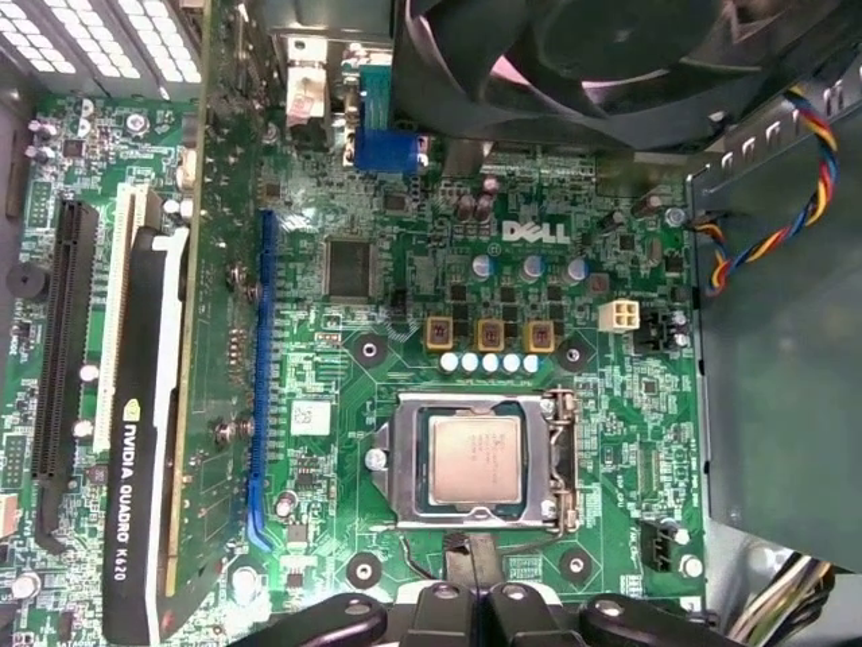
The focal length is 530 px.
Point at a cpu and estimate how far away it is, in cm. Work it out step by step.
Location: (474, 460)
Edge pixels: (428, 460), (521, 460)
Span in pixels = 521 - 428 = 93 px
Actual span ≈ 3.2 cm
Distance = focal length * actual span / span in pixels = 530 * 3.2 / 93 = 18.2 cm
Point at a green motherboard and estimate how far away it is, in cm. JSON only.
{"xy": [406, 379], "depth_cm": 19.0}
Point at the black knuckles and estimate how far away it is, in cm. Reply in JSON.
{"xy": [532, 622], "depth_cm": 9.2}
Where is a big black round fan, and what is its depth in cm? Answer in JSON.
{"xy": [593, 69], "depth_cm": 11.8}
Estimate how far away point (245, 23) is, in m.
0.15
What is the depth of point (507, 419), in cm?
18.7
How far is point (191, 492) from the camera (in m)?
0.12
